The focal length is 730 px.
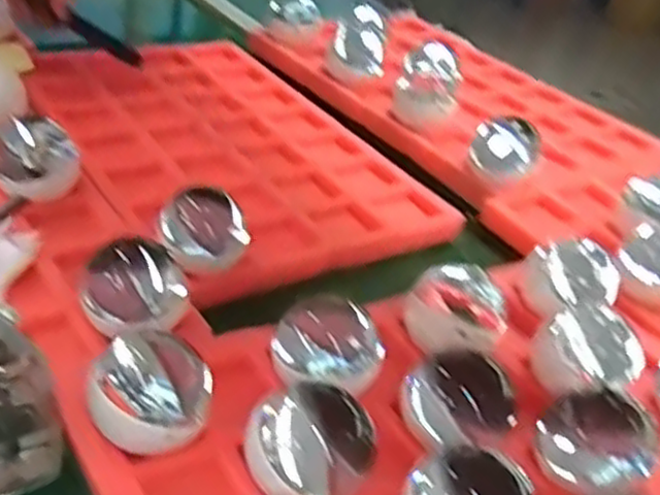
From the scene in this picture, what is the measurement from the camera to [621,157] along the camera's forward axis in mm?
979

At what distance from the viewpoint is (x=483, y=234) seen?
861 mm

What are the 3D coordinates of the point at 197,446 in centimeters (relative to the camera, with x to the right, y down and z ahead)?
(-8.3, 12.5, 44.6)

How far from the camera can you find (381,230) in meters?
0.751

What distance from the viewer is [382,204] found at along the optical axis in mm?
797

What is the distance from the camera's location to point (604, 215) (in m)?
0.816

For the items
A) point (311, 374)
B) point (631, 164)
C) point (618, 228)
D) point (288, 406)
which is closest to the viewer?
point (288, 406)

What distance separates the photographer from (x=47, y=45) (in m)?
0.984

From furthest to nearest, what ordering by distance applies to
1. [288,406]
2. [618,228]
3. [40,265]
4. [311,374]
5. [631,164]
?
1. [631,164]
2. [618,228]
3. [40,265]
4. [311,374]
5. [288,406]

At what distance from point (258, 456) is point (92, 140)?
520 millimetres

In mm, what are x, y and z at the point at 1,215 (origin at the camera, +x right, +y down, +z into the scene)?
(-289, -29, 624)

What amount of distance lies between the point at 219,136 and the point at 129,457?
19.72 inches

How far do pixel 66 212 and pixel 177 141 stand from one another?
22.6 centimetres

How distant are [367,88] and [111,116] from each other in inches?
13.54

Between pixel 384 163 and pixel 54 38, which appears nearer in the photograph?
pixel 384 163

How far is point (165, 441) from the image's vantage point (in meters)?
0.432

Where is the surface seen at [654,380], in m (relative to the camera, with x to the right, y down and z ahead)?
(0.251, 0.106, 0.600)

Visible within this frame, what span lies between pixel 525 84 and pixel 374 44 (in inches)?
10.46

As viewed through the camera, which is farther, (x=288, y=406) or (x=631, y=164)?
(x=631, y=164)

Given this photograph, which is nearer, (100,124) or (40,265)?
(40,265)

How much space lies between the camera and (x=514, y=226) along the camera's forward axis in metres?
0.828

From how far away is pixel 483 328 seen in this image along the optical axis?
0.575m

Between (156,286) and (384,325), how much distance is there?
222 mm
